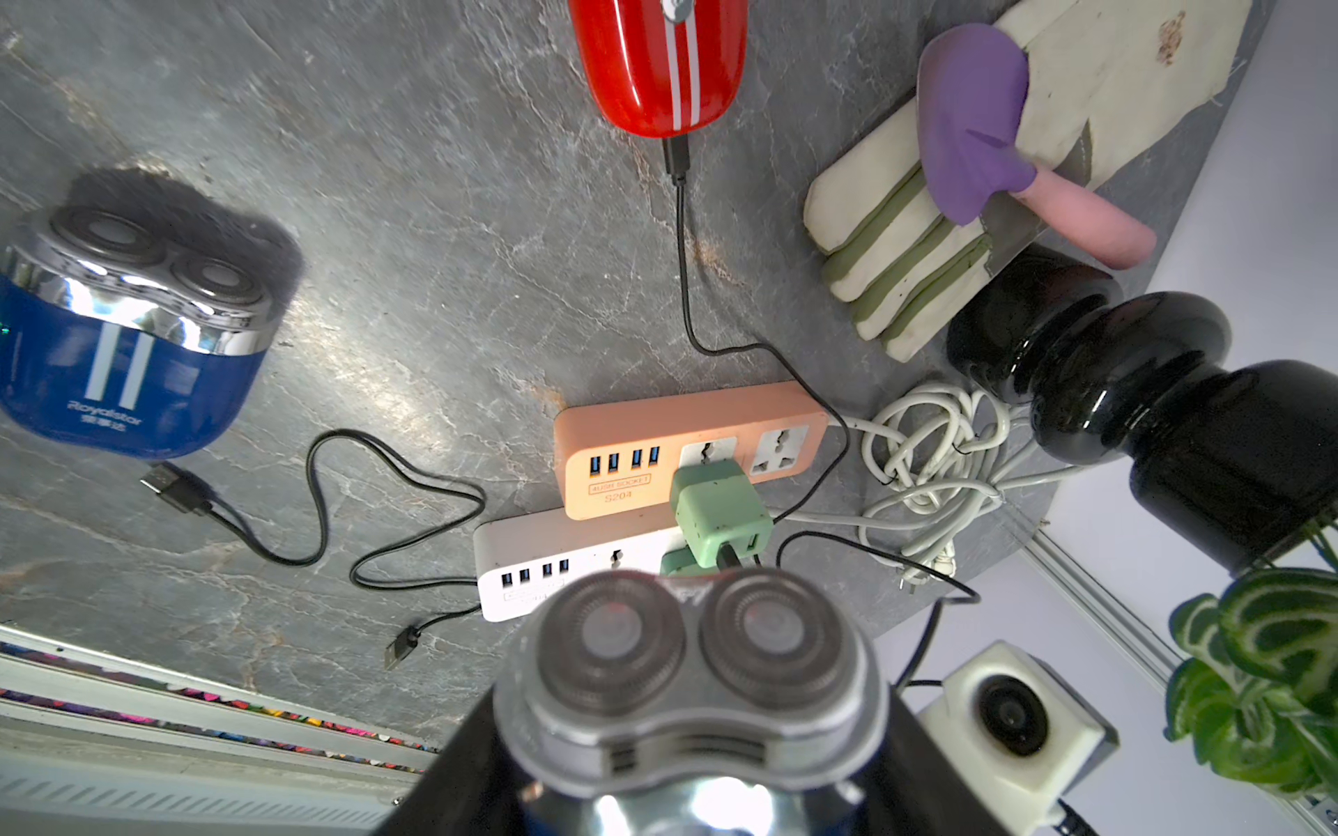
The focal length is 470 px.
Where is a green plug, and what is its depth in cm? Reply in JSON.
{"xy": [722, 515], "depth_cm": 23.6}
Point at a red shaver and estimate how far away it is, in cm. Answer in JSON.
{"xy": [662, 50], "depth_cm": 14.1}
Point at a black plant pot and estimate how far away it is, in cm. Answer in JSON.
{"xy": [1228, 439], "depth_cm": 21.0}
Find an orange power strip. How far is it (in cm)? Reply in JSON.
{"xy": [620, 445], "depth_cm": 23.2}
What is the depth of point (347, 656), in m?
0.292
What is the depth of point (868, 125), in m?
0.215
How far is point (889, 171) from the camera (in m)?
0.222
